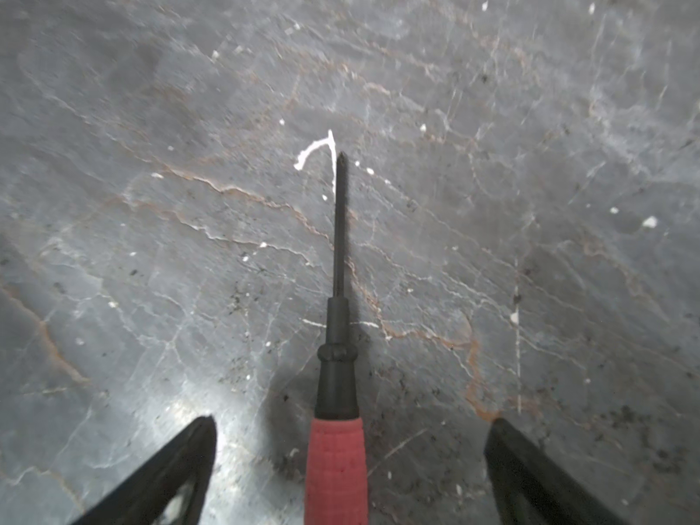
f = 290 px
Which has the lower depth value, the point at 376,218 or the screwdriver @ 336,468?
the screwdriver @ 336,468
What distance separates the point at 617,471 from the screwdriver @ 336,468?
11.0 cm
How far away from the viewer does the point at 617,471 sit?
11.2 cm
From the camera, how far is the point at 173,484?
7.3 cm
